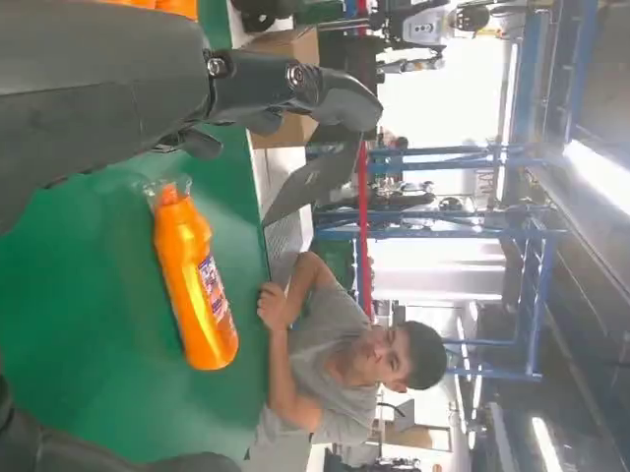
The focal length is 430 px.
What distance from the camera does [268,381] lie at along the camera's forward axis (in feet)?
3.15

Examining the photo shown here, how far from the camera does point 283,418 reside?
961 millimetres

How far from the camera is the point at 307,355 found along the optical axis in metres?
1.03

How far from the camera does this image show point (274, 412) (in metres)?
0.96

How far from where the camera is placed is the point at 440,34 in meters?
2.96

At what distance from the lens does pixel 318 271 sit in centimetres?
119.9

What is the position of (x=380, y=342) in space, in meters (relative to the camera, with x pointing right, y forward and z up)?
(0.140, 0.942, -0.233)

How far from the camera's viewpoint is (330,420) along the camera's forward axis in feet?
3.32

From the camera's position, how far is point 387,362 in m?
0.93

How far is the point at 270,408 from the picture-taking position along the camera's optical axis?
3.175ft
